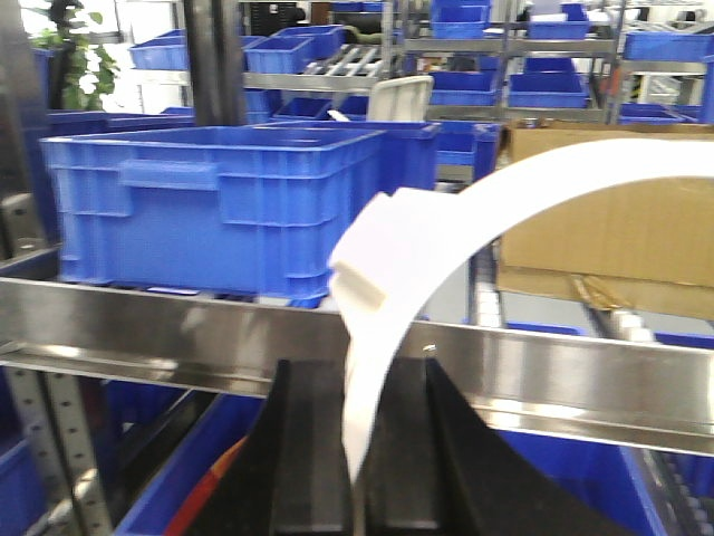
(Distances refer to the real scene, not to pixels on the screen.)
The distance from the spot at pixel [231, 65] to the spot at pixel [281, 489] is 1069 millimeters.
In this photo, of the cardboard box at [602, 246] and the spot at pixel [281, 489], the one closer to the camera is the spot at pixel [281, 489].
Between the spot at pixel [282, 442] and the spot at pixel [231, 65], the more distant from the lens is the spot at pixel [231, 65].
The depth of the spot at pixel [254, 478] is 81 millimeters.
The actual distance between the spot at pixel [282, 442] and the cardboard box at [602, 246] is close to 594 millimeters.
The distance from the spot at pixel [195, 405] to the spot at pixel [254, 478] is 1274 millimeters.
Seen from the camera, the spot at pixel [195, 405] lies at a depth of 1264 millimeters.
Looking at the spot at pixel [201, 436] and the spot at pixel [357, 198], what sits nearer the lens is the spot at pixel [357, 198].
